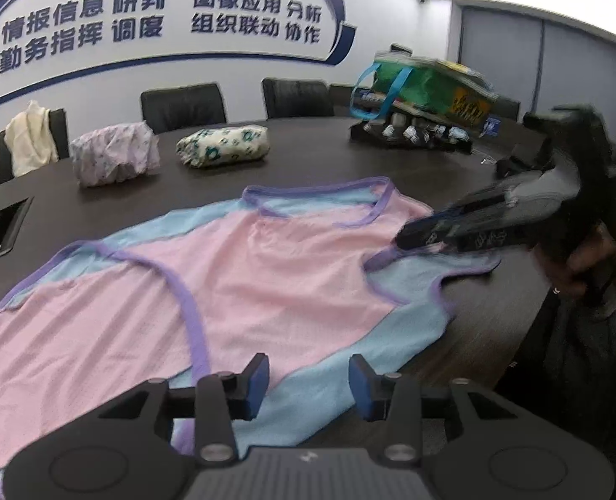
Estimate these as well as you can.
Tell me the distance from the viewpoint to the dark conference table @ column 309, row 160.
~0.632 meters
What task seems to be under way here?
Folding or spreading out a garment.
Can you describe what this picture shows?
A pink and light blue garment with purple trim is spread on a dark table, with black gripper fingers in the foreground, another dark robotic gripper at the right, and chairs and a wall with Chinese writing behind.
Estimate depth: the point at column 447, row 359.
~0.191 meters
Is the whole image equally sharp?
No, the dark robotic gripper at the right looks blurry, while the cloth is clearer.
If I'm looking through this camera, how far away is the point at column 513, row 493?
~0.035 meters
Distance of the point at column 171, row 49 from the lens?
~2.075 meters
